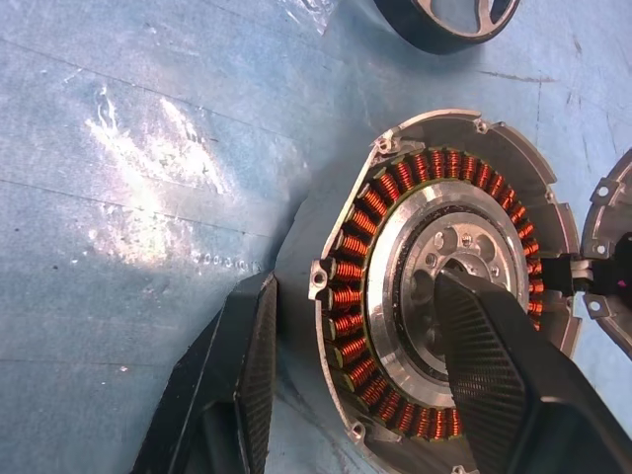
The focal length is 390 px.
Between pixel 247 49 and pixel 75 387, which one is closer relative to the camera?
pixel 75 387

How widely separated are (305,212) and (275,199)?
0.040 feet

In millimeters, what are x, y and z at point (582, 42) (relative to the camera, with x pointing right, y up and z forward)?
(162, 117, 232)

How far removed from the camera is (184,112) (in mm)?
104

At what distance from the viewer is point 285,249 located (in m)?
0.10

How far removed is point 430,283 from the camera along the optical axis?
0.349ft

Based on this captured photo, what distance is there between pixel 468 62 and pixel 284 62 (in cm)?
9.6

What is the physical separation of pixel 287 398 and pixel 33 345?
0.06 m

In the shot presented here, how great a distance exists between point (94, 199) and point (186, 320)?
0.116 ft

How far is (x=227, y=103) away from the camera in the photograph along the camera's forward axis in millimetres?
111

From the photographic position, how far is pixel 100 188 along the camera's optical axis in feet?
0.30

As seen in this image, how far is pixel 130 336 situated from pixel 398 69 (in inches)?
5.09

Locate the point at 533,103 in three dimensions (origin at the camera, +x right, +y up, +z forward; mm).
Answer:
(112, 68, 195)

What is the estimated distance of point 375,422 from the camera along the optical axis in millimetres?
97

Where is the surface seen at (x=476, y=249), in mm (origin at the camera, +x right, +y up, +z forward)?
(48, -3, 113)

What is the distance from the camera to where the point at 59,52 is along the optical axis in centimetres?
9.1

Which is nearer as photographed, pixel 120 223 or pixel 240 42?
pixel 120 223

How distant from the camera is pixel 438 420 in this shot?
0.10 metres

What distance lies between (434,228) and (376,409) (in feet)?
0.16

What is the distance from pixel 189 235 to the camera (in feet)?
0.33

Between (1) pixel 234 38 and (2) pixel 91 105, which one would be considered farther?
(1) pixel 234 38
